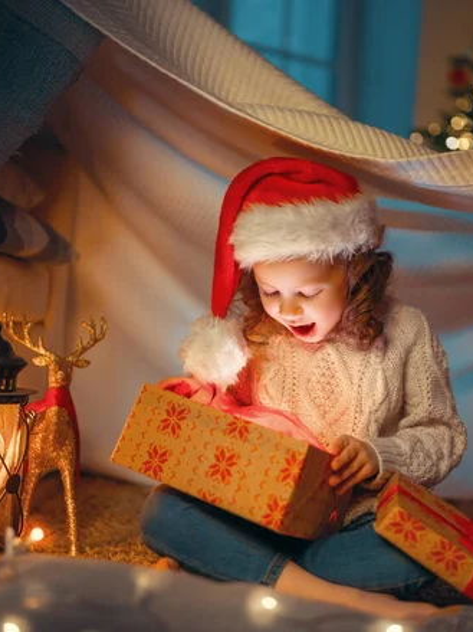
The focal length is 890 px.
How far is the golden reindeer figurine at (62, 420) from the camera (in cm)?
126.8
